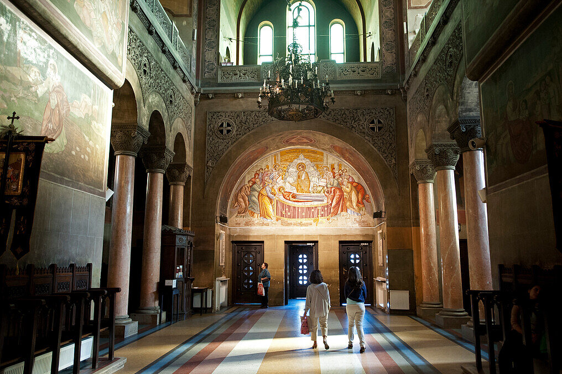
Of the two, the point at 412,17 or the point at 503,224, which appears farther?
the point at 412,17

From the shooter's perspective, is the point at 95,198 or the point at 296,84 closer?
the point at 95,198

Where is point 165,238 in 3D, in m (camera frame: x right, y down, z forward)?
(-3.09, 1.38, 11.43)

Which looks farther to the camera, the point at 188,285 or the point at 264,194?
the point at 264,194

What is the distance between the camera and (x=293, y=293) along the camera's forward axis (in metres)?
18.1

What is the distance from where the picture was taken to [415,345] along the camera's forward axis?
7966 mm

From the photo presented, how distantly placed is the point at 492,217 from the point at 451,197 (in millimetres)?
4332

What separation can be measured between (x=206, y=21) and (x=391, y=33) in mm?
6305

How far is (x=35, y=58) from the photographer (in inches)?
211

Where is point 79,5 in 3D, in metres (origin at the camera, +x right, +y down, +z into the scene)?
(-2.95, -2.66, 6.27)

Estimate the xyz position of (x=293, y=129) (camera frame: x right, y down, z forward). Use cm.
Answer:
(41, -193, 1428)

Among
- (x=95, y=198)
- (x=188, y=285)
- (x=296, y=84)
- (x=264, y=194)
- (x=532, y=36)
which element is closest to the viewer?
(x=532, y=36)

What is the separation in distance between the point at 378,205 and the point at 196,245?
6416mm

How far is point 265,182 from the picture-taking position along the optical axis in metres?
16.7

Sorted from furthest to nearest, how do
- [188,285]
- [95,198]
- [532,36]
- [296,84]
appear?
1. [188,285]
2. [296,84]
3. [95,198]
4. [532,36]

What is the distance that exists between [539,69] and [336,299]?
40.4ft

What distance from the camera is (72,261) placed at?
6129 mm

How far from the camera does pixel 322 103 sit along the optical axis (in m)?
10.6

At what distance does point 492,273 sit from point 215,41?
11.7 meters

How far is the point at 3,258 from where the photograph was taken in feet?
15.5

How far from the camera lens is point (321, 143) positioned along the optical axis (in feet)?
50.5

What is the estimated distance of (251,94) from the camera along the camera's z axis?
14.4m

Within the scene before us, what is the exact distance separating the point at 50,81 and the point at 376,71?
10.9m
